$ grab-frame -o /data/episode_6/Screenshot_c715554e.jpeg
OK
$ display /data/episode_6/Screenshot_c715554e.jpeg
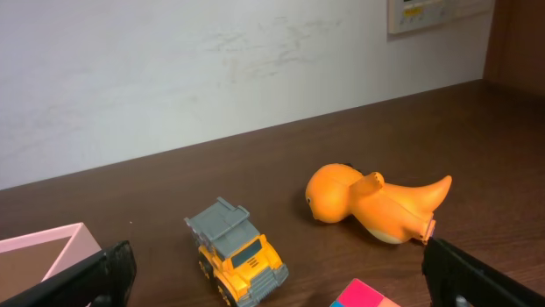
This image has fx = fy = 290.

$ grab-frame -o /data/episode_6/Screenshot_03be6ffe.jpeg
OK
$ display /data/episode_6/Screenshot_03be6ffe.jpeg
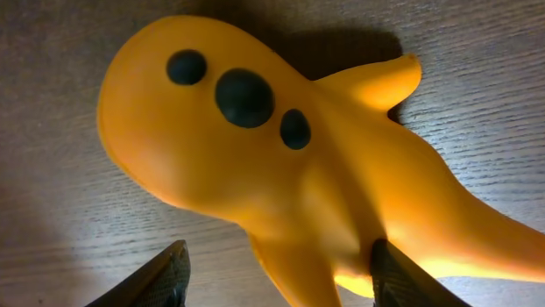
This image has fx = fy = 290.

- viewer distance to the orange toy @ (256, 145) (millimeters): 73
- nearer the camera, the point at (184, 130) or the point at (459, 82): point at (184, 130)
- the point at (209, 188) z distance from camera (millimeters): 71
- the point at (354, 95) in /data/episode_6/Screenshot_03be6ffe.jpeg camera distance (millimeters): 94
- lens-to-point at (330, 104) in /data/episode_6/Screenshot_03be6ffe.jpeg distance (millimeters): 90
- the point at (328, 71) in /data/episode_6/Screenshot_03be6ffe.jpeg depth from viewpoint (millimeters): 116
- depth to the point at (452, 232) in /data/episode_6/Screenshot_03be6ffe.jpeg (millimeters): 88
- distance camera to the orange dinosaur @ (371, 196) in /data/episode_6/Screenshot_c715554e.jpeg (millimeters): 283
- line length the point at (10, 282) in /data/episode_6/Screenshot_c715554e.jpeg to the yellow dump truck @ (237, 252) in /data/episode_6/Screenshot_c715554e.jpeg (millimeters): 233
